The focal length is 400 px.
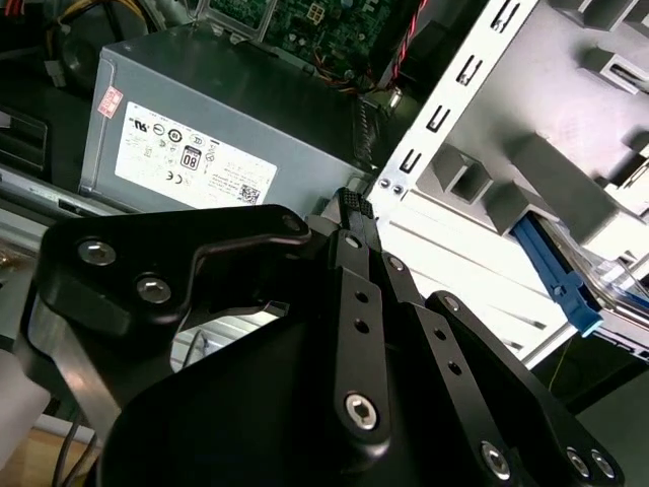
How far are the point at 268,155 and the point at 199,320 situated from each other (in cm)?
12.4

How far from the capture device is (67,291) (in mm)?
68

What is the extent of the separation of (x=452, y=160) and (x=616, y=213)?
0.138m

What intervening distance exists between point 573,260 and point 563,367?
1667mm

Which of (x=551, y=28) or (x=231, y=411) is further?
(x=551, y=28)

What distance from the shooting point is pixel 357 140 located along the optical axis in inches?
9.39

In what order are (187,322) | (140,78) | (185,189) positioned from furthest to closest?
(185,189) > (140,78) > (187,322)

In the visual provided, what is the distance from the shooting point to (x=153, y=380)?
0.068m

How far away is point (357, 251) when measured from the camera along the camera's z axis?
0.121m

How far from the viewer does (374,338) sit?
0.083 metres

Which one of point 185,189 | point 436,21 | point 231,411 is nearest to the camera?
point 231,411

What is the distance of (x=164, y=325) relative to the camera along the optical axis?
69 mm

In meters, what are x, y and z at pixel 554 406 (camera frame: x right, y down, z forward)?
(0.052, 0.037, 0.089)

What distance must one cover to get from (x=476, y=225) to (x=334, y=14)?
0.237 m

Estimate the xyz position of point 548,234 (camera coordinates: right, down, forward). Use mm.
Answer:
(179, -5, 318)

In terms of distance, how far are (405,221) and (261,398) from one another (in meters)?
0.350

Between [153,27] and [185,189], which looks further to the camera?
[153,27]

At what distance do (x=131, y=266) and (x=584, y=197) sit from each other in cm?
27.3

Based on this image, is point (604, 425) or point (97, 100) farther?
point (604, 425)

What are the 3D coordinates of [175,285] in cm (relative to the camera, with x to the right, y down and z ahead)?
(-2.8, 0.8, 7.5)

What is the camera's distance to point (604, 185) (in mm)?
351

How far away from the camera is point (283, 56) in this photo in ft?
1.000

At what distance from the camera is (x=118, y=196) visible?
0.219 m
